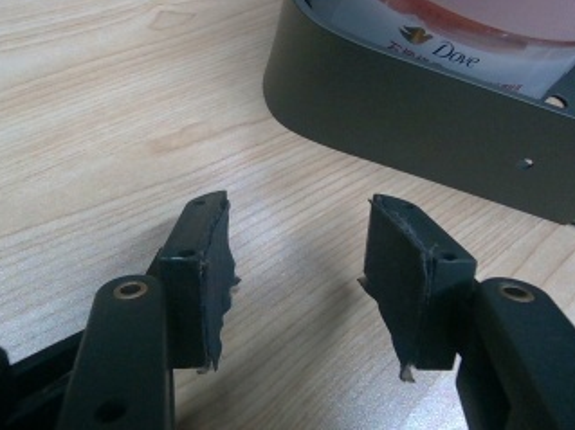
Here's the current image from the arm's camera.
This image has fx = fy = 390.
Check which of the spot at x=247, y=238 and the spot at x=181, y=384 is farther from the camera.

the spot at x=247, y=238

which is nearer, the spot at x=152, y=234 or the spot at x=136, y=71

the spot at x=152, y=234

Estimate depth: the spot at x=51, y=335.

approx. 8.8 centimeters

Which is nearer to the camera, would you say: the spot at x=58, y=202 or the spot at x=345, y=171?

the spot at x=58, y=202

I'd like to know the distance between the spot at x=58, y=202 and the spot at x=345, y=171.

approx. 9.1 centimeters

